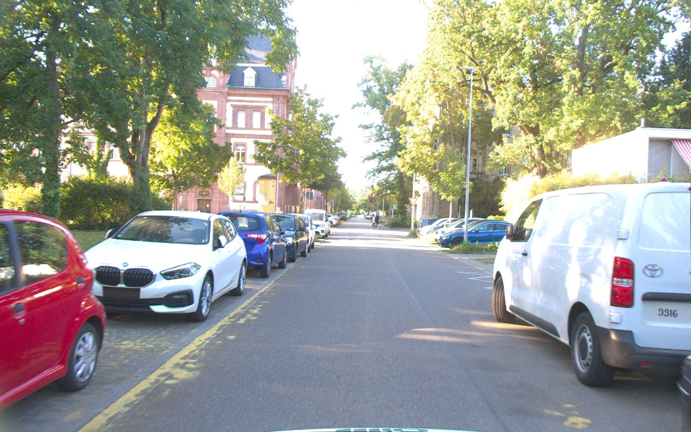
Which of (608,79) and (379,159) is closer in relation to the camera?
(608,79)

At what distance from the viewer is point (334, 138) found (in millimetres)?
35820

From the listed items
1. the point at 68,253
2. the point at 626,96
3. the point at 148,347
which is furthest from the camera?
the point at 626,96

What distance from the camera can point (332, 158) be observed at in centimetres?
3344

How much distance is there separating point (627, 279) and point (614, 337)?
50 cm

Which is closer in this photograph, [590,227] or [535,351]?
[590,227]

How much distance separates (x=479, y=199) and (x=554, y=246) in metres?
61.8

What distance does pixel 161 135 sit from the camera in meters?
34.6

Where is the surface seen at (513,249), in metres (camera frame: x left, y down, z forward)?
(-2.33, 0.50, 8.34)

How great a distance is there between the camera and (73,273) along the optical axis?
465 cm

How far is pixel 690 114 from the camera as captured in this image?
41.3m

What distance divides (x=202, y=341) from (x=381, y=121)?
60.4 m

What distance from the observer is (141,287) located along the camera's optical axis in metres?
7.35

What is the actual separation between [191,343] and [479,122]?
66162 millimetres

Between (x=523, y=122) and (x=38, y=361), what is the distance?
4201 centimetres

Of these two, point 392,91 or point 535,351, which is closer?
point 535,351

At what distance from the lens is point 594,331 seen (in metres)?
5.61

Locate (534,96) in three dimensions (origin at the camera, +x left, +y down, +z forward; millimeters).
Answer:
(-13777, -8275, 43580)

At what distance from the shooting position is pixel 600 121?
1562 inches

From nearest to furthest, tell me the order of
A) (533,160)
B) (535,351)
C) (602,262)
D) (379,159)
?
(602,262)
(535,351)
(533,160)
(379,159)

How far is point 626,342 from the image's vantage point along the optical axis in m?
4.98

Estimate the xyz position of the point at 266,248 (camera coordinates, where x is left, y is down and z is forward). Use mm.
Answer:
(1983, 810, 13620)

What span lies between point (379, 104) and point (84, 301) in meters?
69.0
